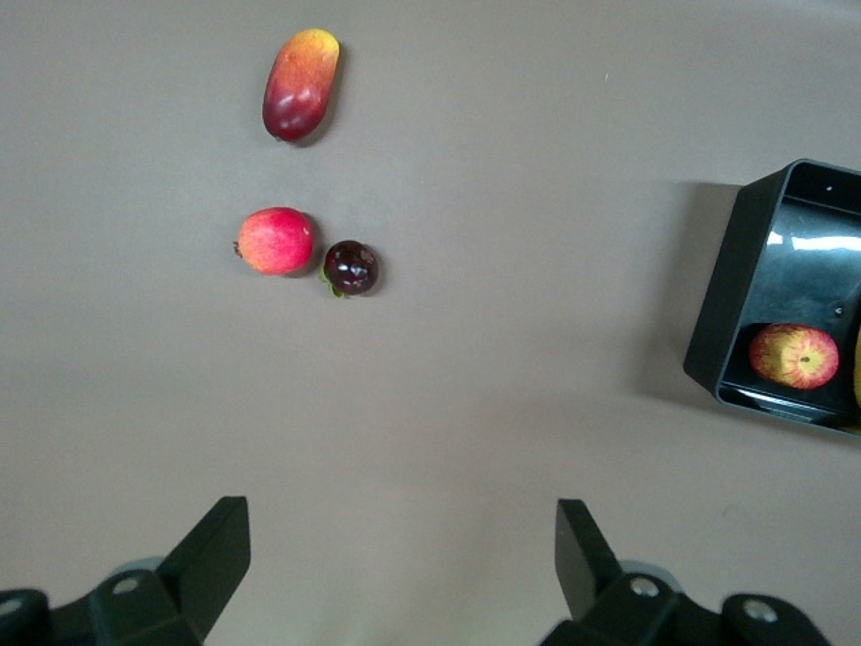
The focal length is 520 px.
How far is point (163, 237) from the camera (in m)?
0.620
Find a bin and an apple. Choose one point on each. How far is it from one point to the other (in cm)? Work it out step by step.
Bin: pixel (732, 290), depth ≈ 52.9 cm
Apple: pixel (793, 358), depth ≈ 53.4 cm
Gap in the image plane ≈ 9.7 cm
Depth gap = 53.4 - 52.9 = 0.5 cm
Straight-line distance = sqrt(gap in the image plane^2 + depth gap^2) = sqrt(9.7^2 + 0.5^2) = 9.7 cm
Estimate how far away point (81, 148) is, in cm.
61.0
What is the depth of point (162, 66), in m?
0.593
